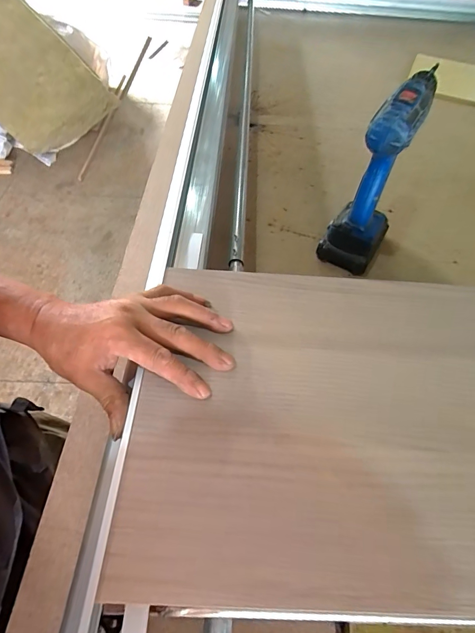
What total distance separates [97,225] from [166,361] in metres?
1.910

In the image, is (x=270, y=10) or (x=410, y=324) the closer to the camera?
(x=410, y=324)

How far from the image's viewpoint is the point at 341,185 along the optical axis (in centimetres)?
64.7

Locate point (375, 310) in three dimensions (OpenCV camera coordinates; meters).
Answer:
(0.140, -0.006, 0.364)

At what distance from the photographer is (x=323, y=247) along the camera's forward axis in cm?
52.9

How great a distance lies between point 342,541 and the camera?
247 millimetres

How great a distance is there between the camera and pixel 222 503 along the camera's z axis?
25.7 centimetres

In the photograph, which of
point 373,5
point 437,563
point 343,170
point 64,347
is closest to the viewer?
point 437,563

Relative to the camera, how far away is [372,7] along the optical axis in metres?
1.181

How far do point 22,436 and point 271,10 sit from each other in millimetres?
1480

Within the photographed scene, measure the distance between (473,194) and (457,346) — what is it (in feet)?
1.546

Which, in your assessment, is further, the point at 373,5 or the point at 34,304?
the point at 373,5

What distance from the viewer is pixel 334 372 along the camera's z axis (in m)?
0.324

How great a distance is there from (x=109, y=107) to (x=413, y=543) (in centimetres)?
286.5

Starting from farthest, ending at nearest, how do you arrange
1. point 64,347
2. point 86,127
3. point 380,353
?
point 86,127 → point 380,353 → point 64,347

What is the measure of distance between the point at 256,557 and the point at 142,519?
8.1 centimetres

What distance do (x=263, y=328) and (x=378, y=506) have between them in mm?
173

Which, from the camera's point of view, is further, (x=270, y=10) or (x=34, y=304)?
(x=270, y=10)

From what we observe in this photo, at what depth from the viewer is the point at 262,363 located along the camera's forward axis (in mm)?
327

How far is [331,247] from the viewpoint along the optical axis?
521 millimetres

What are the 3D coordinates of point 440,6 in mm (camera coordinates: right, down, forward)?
(617, -941, 1091)

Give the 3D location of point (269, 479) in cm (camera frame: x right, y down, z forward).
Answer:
(2.4, 12.1, 26.8)

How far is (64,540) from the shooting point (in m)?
0.327
